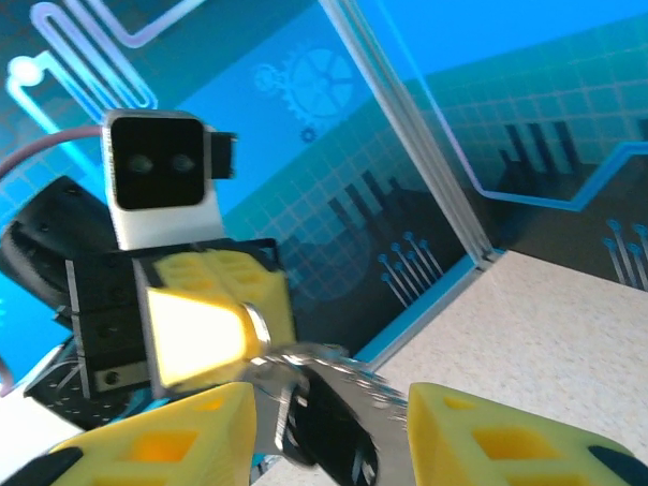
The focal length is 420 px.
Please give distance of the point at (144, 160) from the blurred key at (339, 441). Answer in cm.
13.9 centimetres.
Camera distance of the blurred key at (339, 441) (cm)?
13.0 centimetres.
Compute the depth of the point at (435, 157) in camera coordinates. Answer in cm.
84.2 centimetres.
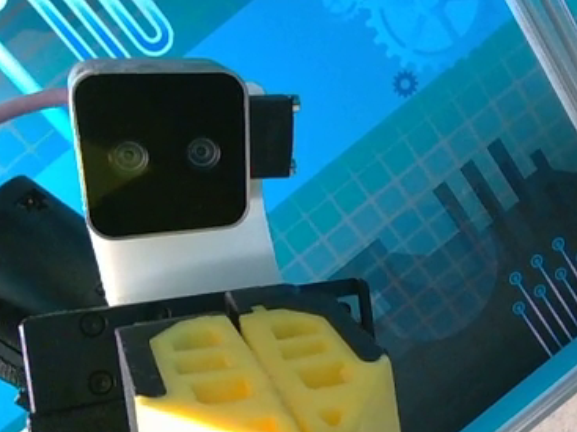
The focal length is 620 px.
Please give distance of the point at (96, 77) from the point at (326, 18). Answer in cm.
58.3 centimetres.
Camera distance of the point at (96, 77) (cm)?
15.7 centimetres.
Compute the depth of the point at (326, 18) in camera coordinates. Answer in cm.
70.3 centimetres.
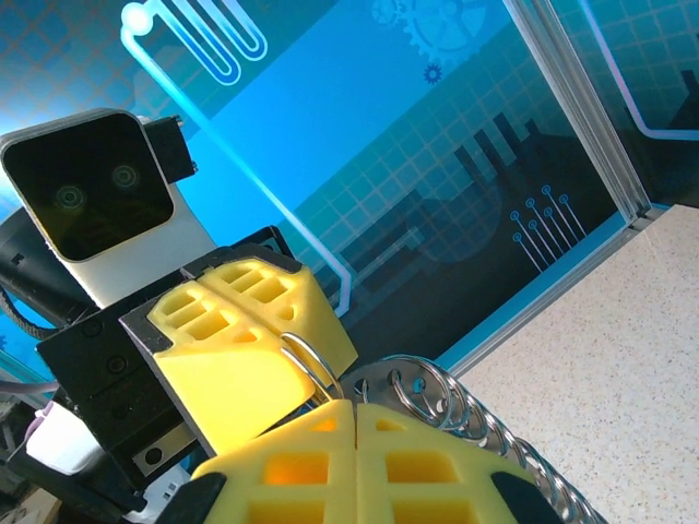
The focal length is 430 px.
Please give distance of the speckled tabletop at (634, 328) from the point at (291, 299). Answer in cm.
65.4 centimetres.
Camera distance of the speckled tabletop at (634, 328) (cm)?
60.9 centimetres.
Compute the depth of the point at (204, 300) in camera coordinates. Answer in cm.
12.8 centimetres.
